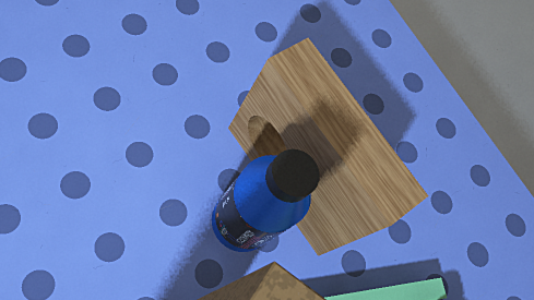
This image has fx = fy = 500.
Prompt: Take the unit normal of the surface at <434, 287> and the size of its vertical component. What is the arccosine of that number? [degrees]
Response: roughly 0 degrees

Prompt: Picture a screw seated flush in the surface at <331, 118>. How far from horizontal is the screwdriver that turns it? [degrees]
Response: roughly 90 degrees

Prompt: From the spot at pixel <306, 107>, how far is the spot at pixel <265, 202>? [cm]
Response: roughly 7 centimetres

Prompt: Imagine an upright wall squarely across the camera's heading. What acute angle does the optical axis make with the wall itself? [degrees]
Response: roughly 28 degrees

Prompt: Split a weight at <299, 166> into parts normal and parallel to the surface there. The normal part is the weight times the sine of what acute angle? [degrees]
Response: roughly 90 degrees

